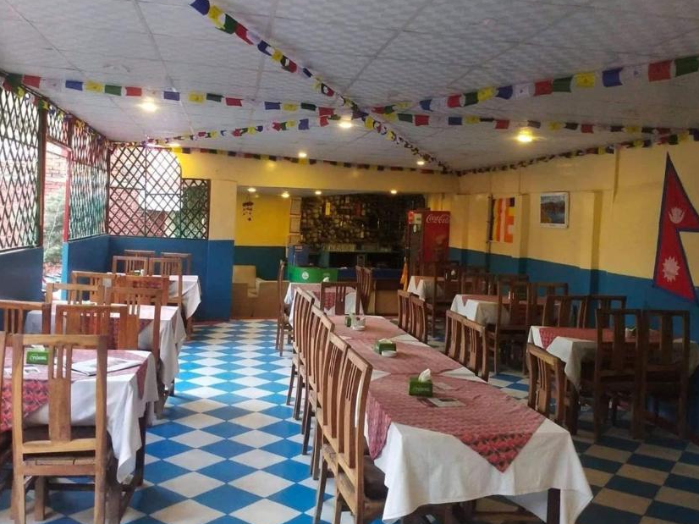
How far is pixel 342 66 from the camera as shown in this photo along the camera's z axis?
11.7ft

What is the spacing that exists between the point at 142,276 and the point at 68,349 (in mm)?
2808

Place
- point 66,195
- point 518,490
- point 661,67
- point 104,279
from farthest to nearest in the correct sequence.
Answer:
point 66,195 → point 104,279 → point 661,67 → point 518,490

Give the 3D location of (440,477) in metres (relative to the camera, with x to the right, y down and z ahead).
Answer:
(0.32, 0.76, 2.24)

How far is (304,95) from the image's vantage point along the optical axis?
443 centimetres

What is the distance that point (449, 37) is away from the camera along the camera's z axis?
292cm

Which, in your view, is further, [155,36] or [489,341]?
[489,341]

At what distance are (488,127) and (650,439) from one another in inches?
107

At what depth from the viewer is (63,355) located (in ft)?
9.43

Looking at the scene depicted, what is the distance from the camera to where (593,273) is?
21.0 feet

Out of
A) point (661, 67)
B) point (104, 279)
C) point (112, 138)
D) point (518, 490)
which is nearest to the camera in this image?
point (518, 490)

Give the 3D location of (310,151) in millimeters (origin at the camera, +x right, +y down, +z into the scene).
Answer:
(-489, -1398, 7965)

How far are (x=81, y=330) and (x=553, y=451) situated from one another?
2613 millimetres

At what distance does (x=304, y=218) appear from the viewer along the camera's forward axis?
12611 mm

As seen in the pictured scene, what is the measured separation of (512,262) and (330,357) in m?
5.70

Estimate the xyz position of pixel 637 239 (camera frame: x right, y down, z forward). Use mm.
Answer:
(2603, -207, 5677)

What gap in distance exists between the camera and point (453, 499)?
224 centimetres

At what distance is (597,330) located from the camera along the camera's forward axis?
14.5ft

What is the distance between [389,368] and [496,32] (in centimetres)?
168

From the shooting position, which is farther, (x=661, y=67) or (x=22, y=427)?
(x=661, y=67)

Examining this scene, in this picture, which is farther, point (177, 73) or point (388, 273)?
point (388, 273)

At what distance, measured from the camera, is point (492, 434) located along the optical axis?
231 centimetres

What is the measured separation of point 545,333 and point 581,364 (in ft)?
1.19
